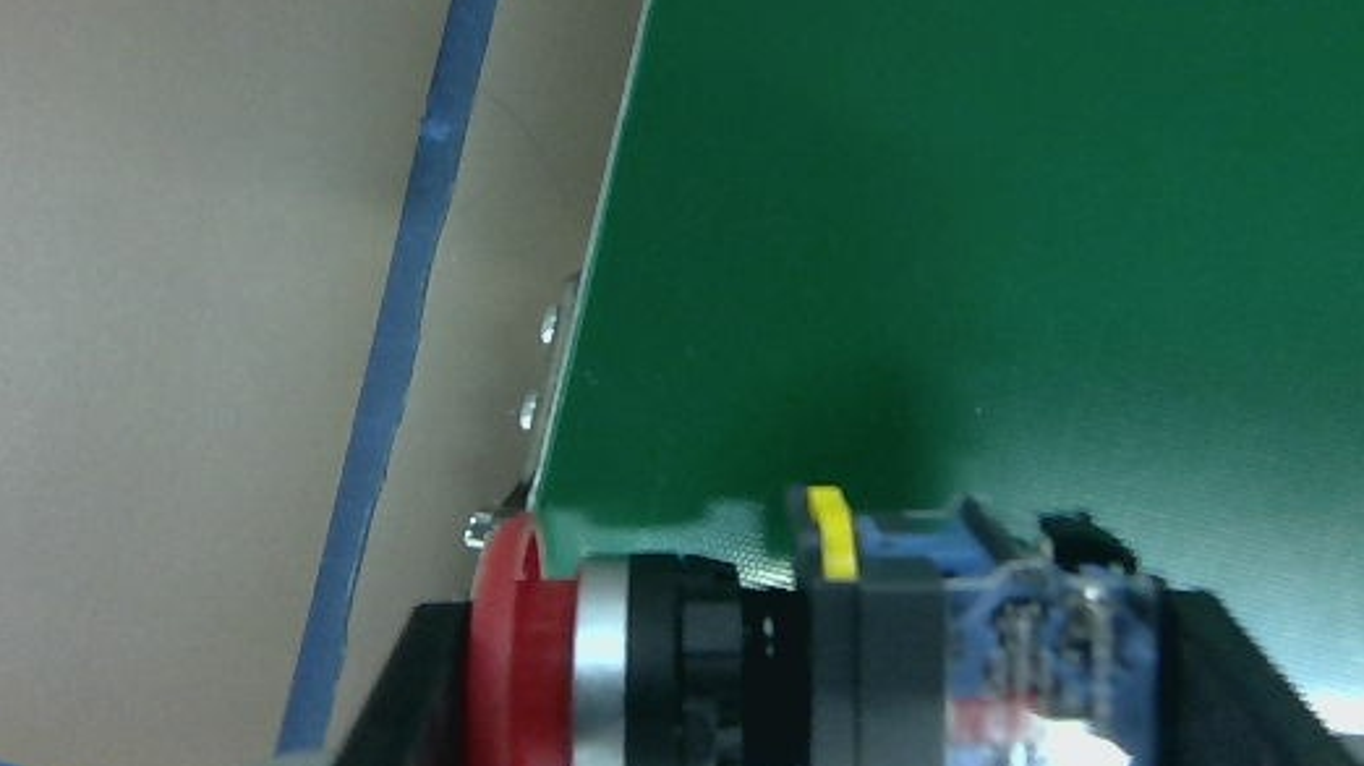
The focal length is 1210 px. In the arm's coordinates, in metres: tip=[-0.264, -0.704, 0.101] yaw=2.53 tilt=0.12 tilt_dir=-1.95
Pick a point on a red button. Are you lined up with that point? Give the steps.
Red button: at (730, 654)
Going straight down, the gripper lands at: (804, 638)
Error right in the picture ≈ -0.009 m
Error up in the picture ≈ 0.006 m
Picture right, in the arm's axes = (cos(yaw), sin(yaw)) = (cos(2.53), sin(2.53)) = (-0.819, 0.574)
Picture up, in the arm's axes = (-sin(yaw), cos(yaw)) = (-0.574, -0.819)
Move = error right * picture right + error up * picture up = -0.009 * (-0.819, 0.574) + 0.006 * (-0.574, -0.819) = (0.004, -0.010) m
Target = tip + move = (-0.264, -0.704) + (0.004, -0.010) = (-0.260, -0.714) m
Length of the move = sqrt(0.004^2 + (-0.010)^2) = 0.011 m
Lined up (within 0.02 m)? 0.011 < 0.02, so yes
